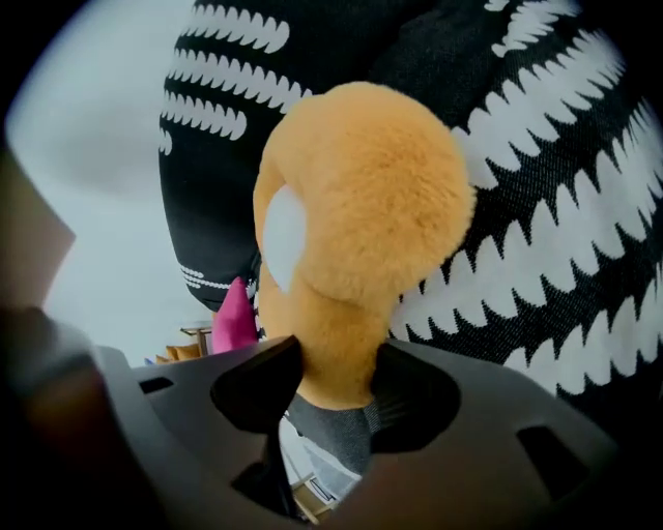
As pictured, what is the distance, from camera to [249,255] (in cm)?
42.1

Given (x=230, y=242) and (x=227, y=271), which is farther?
(x=227, y=271)

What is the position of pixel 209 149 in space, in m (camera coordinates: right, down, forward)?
(-0.201, -0.180, 0.183)

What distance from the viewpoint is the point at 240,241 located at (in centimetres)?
37.3

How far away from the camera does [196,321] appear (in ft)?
3.22

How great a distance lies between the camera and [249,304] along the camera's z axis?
1.450 feet

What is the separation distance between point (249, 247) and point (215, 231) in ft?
0.32

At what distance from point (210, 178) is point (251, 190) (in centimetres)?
8.2

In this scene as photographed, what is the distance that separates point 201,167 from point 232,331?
39.9 centimetres

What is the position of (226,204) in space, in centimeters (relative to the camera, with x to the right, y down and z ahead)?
(-22.0, -11.4, 27.6)

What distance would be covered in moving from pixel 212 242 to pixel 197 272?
8.90 inches

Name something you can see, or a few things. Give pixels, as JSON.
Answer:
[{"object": "orange flower pillow", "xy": [363, 198]}]

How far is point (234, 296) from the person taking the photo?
0.42m

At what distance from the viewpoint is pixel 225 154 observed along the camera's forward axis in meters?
0.20

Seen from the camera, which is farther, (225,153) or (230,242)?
(230,242)

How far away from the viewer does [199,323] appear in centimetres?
97.6

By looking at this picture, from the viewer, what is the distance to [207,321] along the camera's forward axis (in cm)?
104.3
